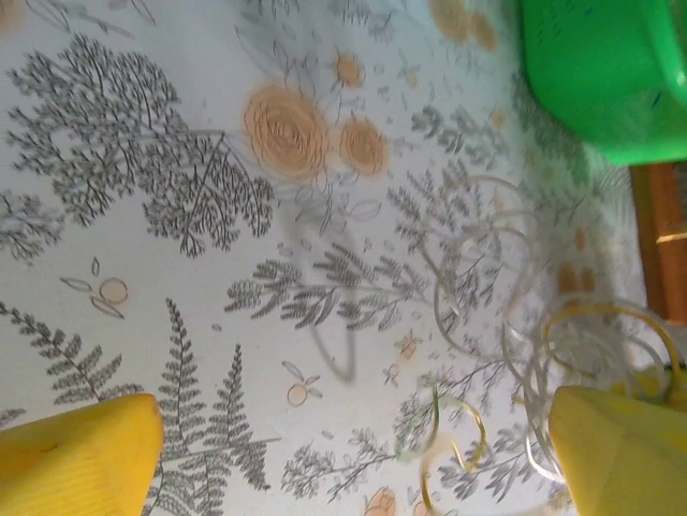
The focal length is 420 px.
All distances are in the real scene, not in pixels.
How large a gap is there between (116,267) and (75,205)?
0.021 metres

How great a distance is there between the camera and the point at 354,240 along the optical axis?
18.7cm

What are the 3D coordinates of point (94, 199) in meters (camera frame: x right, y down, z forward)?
(-0.075, -0.018, 0.123)

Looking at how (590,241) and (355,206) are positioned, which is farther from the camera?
(590,241)

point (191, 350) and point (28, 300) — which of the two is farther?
point (191, 350)

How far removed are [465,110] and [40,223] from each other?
236 mm

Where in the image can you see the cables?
(505, 312)

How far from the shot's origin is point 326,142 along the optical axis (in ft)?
0.607

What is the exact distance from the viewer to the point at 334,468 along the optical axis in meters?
0.162

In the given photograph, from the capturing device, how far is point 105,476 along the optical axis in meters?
0.075

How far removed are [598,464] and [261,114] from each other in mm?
153

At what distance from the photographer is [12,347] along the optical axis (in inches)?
4.15

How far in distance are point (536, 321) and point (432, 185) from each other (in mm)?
128

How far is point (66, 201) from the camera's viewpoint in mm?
118

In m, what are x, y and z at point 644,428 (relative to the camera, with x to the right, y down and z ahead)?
(0.051, 0.029, 0.071)

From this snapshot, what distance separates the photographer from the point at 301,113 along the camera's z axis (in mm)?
178

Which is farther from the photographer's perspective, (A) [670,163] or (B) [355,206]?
(A) [670,163]

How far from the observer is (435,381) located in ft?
0.681
